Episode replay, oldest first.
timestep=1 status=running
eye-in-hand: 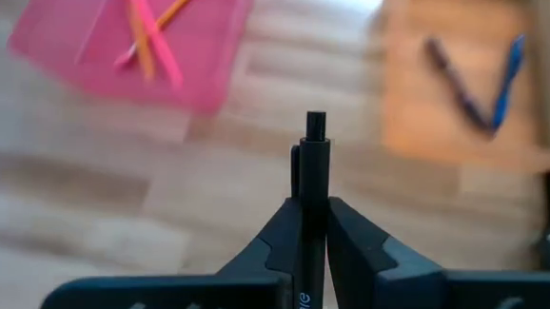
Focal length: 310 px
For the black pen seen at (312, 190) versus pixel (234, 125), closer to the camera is the black pen seen at (312, 190).
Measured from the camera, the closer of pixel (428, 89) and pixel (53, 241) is pixel (53, 241).
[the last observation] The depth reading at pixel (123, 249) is 11 in.
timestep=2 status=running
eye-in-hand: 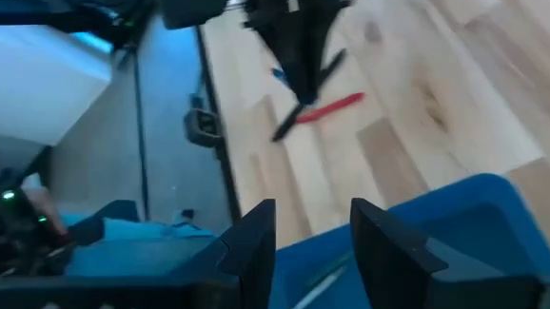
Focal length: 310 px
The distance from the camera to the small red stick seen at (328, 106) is 14 in.
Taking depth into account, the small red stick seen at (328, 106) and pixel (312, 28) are 5 in apart.
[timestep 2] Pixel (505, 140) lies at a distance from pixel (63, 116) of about 144 in.
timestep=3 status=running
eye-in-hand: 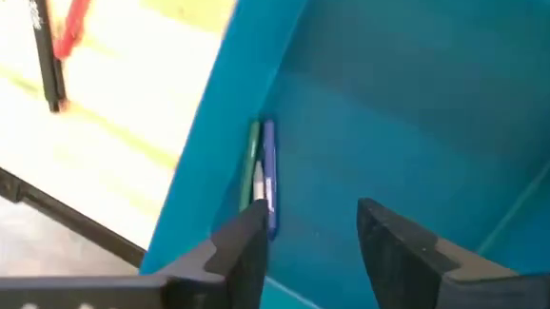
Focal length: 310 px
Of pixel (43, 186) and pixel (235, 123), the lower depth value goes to pixel (235, 123).
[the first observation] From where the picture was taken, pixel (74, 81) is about 13 in away.
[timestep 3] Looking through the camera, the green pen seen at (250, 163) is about 8 in away.
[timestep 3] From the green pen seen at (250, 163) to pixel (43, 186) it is 8 in.
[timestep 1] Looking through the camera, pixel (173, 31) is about 14 in away.
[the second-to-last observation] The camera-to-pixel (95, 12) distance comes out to 29 in.
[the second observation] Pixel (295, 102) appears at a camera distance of 16 in.
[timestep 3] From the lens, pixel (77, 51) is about 9 in away.
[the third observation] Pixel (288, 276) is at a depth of 9 in.
